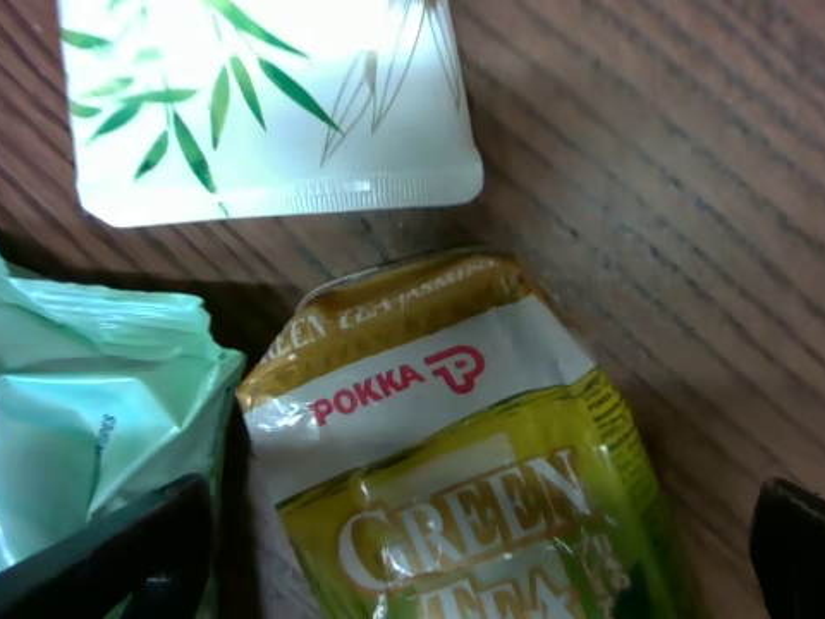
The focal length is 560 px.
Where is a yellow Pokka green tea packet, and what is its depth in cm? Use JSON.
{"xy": [459, 478], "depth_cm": 9.0}
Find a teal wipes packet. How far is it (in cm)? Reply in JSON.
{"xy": [85, 372], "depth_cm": 9.3}
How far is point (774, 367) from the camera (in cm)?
12.1
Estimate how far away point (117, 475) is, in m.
0.096
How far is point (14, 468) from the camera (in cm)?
8.9
